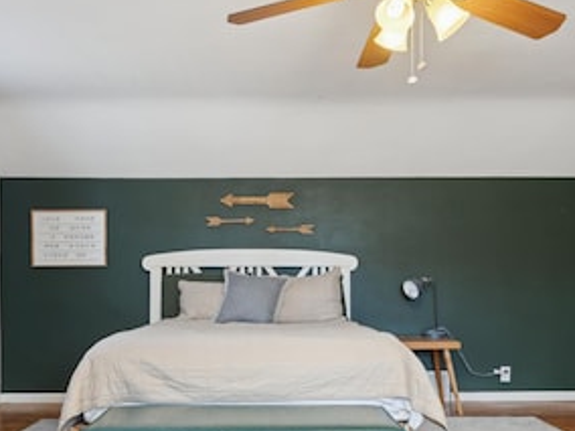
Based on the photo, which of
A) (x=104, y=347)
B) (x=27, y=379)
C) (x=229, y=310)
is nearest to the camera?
(x=104, y=347)

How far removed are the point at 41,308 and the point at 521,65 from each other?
161 inches

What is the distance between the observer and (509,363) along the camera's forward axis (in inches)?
210

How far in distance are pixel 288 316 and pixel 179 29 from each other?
2.00 m

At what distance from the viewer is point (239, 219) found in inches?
211

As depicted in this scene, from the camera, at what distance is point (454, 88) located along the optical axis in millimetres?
4562

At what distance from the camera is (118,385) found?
9.75 feet

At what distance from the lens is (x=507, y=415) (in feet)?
15.3

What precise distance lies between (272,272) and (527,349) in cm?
226

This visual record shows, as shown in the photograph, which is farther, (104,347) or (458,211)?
(458,211)

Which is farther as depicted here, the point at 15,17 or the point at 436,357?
the point at 436,357

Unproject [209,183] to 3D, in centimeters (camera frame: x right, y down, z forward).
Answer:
(-66, -26, 540)

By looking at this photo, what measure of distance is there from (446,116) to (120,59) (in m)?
2.49

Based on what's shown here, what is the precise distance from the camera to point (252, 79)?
431 centimetres

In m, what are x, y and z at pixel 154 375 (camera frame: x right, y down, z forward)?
(-0.64, 0.78, 3.00)

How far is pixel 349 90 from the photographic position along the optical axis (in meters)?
4.54

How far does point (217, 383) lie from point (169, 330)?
0.80 m

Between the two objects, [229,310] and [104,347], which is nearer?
[104,347]

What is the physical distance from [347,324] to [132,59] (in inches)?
84.5

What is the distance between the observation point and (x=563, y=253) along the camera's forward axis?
5469 mm

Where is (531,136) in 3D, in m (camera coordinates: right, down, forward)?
(1.94, -0.61, 5.20)

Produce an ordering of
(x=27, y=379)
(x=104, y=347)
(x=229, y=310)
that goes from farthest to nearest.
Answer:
(x=27, y=379)
(x=229, y=310)
(x=104, y=347)

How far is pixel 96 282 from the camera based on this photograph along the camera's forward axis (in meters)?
5.29
